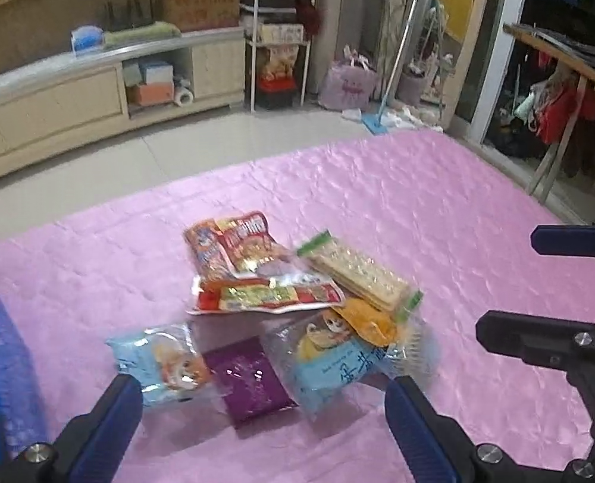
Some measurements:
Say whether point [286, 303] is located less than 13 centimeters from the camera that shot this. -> No
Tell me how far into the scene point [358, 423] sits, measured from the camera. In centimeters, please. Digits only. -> 26.5
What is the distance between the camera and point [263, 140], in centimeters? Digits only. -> 150.2
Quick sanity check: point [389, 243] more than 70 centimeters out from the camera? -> No
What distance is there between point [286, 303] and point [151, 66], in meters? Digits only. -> 1.457
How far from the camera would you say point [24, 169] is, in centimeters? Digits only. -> 122.5
